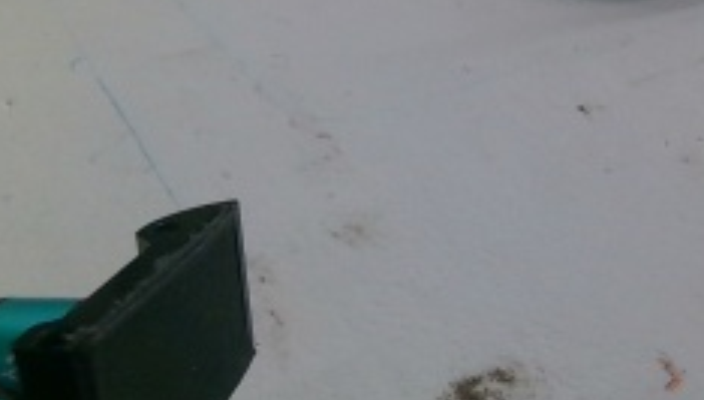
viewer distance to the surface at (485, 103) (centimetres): 28.0
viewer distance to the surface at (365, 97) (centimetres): 28.1
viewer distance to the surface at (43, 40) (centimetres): 30.7
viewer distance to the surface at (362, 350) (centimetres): 18.2
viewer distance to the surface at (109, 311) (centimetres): 6.8
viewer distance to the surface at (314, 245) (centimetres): 21.1
